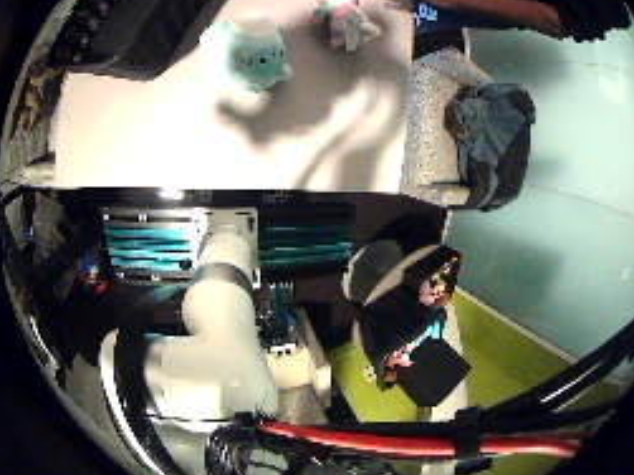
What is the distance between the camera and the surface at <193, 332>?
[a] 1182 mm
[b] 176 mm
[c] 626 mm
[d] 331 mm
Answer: b
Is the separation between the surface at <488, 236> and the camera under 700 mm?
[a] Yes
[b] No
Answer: b
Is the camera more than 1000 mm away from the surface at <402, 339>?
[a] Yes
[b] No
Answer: b
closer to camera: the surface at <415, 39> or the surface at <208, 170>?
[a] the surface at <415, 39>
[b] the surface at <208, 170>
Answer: b
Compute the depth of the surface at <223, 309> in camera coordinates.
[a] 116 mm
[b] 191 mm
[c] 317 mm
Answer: b
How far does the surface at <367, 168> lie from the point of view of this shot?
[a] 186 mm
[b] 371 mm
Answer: b
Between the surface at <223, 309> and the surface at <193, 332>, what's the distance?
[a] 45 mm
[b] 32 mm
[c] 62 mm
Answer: a
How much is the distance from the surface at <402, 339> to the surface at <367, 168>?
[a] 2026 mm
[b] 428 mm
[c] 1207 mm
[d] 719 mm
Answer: d
